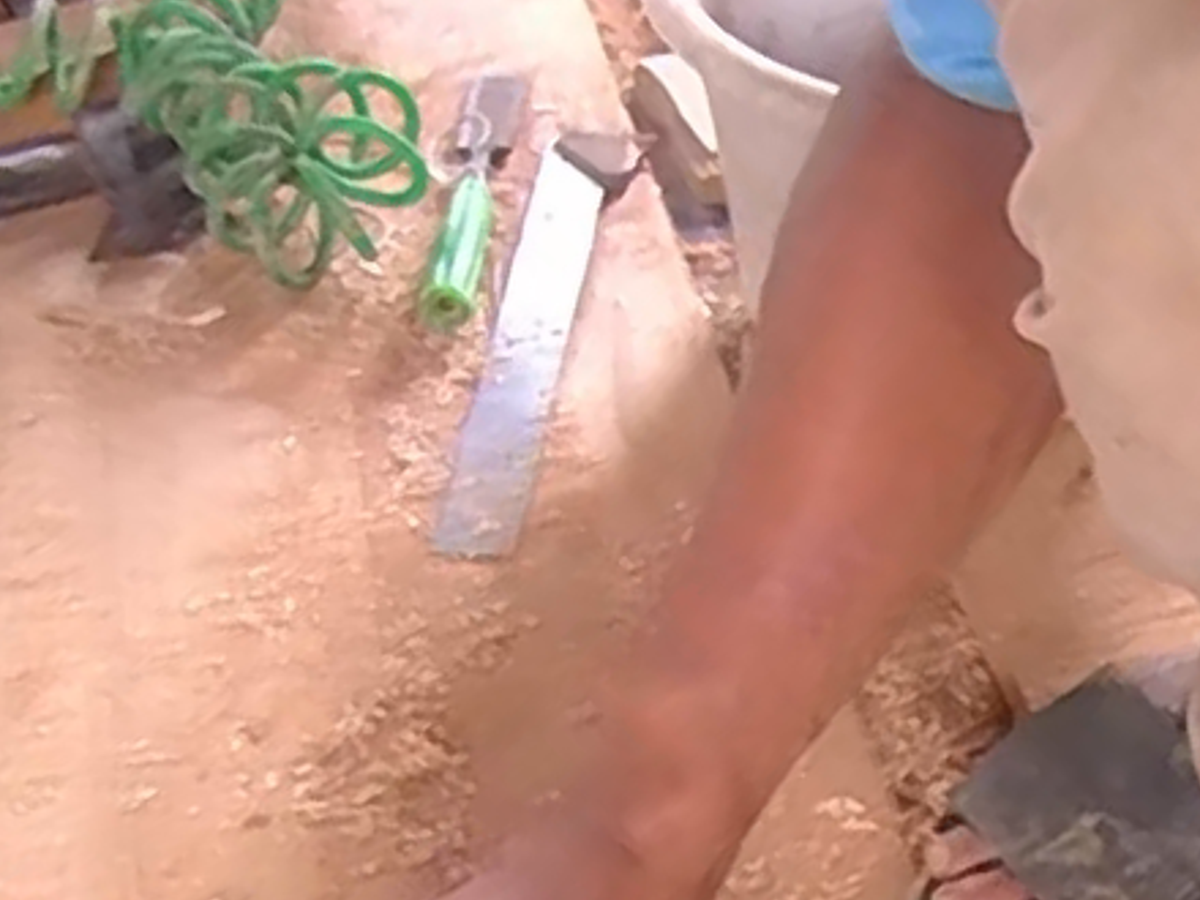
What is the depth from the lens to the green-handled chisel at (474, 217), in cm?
80.7
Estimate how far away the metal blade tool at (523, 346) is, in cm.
75.8
